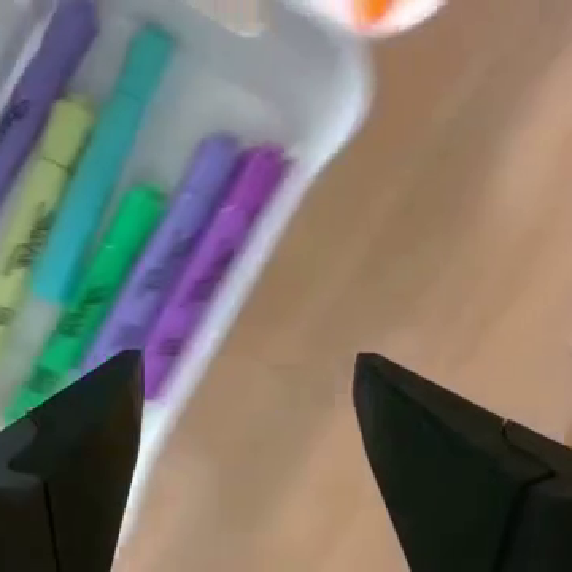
(1) Of two statements, 'the green marker near 142,205 is left of the centre' and 'the green marker near 142,205 is right of the centre', which is true, the second or the first?
Solution: The first
(2) With respect to the yellow-green marker near 72,118, does a leftward slide of the gripper in the camera image move it away from it or toward it?
Solution: Toward it
(3) Sweeping sideways from the photo's centre, which direction gets you to the edge without ever passing the green marker near 142,205, right or left?
Solution: Right
(4) Want the yellow-green marker near 72,118 closer to the image centre? Push it from which side, right or left?
Solution: Left
